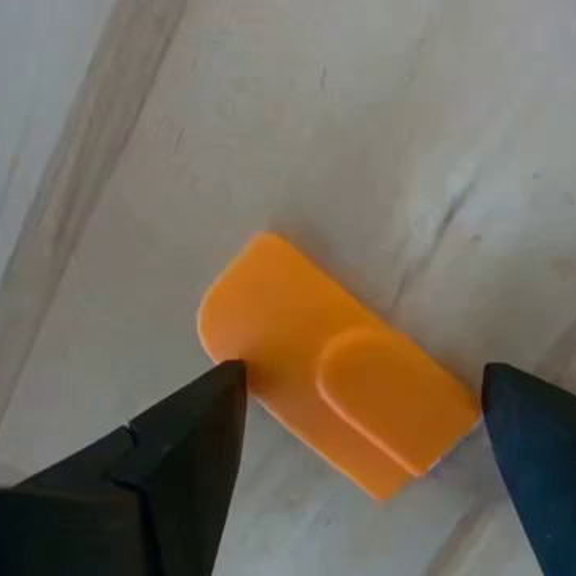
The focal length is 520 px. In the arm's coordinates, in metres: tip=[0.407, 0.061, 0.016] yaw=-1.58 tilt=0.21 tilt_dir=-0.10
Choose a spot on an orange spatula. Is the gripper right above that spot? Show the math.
Orange spatula: at (333, 386)
Where the gripper would land: (367, 383)
Gap right in the image ≈ -0.007 m
Gap up in the image ≈ 0.000 m
Image right, in the arm's axes = (cos(yaw), sin(yaw)) = (cos(-1.58), sin(-1.58)) = (-0.009, -1.000)
Image up, in the arm's axes = (-sin(yaw), cos(yaw)) = (1.000, -0.009)
Move = gap right × image right + gap up × image up = -0.007 × (-0.009, -1.000) + 0.000 × (1.000, -0.009) = (0.000, 0.007) m
Goal = tip + move = (0.407, 0.061) + (0.000, 0.007) = (0.407, 0.068) m
Length of the move = √(0.000² + 0.007²) = 0.007 m
Lined up (within 0.02 m)? 0.007 < 0.02, so yes
